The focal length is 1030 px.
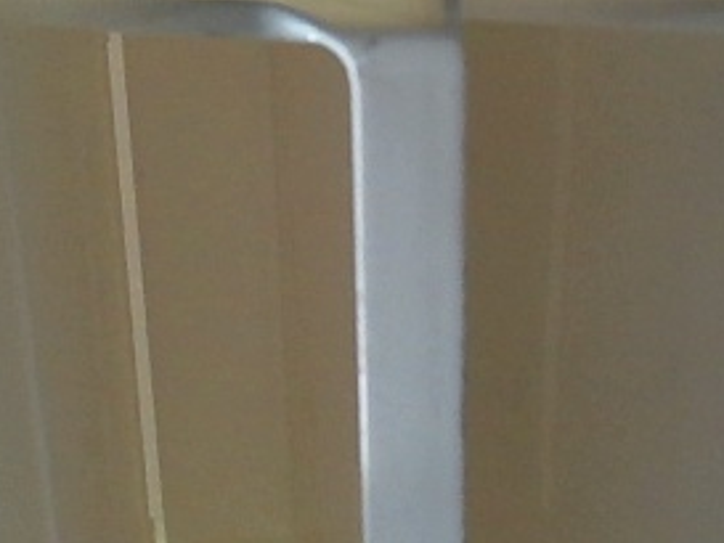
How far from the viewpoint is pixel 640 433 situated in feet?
0.716

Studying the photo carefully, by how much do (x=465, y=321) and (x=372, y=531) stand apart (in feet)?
0.083

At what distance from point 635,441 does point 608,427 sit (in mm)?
14

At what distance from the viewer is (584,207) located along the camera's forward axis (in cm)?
23.9

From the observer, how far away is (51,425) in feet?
0.730

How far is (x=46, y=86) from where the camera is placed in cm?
23.0

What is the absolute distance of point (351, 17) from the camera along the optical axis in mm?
101

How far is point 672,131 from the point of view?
0.191 meters

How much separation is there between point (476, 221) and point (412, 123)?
22.6 cm

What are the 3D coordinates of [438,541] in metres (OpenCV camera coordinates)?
(0.009, 0.030, 0.115)

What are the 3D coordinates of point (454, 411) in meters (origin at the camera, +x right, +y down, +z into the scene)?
(0.010, 0.015, 0.111)

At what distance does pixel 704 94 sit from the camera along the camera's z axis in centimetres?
17.6

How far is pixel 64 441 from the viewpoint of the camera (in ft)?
0.764

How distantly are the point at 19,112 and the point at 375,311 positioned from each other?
4.74 inches

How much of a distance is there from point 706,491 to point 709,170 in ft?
0.199

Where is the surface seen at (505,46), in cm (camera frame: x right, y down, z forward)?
(3.9, -6.2, 27.8)

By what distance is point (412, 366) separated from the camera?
4.27 inches
